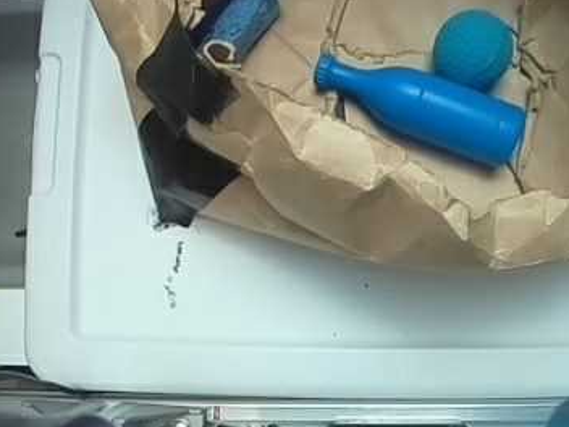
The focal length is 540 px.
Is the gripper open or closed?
Can't tell from this view
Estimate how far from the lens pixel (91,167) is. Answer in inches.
12.0
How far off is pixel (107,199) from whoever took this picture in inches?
11.9
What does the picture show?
It shows a blue bottle-shaped object, a teal ball and a blue textured cylinder on crumpled brown paper, which rests on a white surface.
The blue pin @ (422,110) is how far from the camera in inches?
10.8
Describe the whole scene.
Crumpled brown paper with black patches like tape lies on a white plastic surface with a raised rim. A blue bottle-shaped object and a textured teal ball sit on the paper, with a blue textured cylinder near the top left. The white surface has a few dark marks, and a metallic rail runs along the bottom of the view.
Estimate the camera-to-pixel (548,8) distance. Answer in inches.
11.9
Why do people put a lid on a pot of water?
A lid keeps the heat in so the water boils faster.
